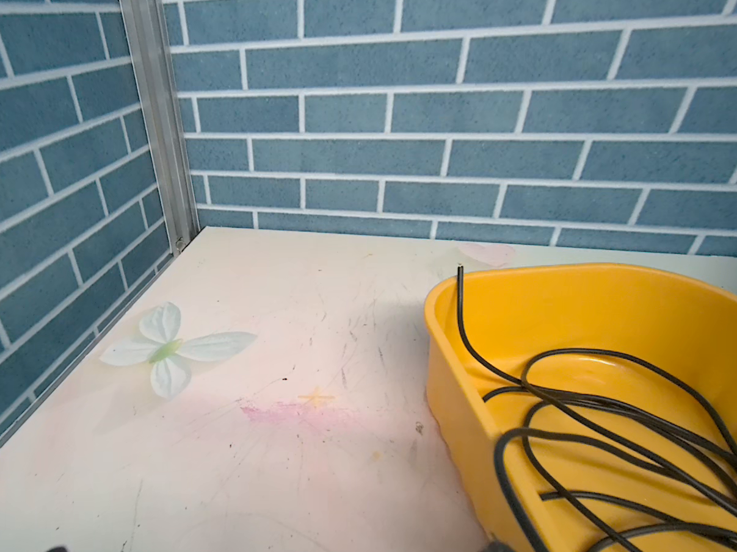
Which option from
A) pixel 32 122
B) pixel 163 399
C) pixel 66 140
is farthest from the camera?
pixel 66 140

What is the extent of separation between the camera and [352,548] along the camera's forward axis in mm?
186

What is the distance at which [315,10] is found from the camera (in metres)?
0.426

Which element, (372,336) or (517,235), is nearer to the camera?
(372,336)

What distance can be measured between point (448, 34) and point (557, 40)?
9.1 centimetres

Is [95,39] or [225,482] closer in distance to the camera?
[225,482]

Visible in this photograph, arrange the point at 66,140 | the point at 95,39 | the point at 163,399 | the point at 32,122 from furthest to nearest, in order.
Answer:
the point at 95,39 > the point at 66,140 > the point at 32,122 > the point at 163,399

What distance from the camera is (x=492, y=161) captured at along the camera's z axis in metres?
0.482

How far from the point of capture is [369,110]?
46.4cm

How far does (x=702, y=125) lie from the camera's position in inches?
18.08

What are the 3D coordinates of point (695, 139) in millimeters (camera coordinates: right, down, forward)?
(280, -109, 464)

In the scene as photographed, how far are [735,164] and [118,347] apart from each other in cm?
56.4

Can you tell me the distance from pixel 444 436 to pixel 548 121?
0.334 meters

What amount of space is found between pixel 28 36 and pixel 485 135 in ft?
1.362

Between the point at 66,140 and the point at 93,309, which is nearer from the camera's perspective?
the point at 66,140

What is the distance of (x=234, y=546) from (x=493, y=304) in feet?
0.649

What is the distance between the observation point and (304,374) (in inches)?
11.15

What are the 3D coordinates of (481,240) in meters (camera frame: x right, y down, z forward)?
(0.121, -0.033, 0.521)

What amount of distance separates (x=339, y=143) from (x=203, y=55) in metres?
0.174

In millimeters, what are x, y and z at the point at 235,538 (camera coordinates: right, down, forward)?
(-64, 120, 181)

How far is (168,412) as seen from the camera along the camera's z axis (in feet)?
0.790

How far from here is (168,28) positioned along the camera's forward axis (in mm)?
434

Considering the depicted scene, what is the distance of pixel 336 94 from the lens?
0.458m
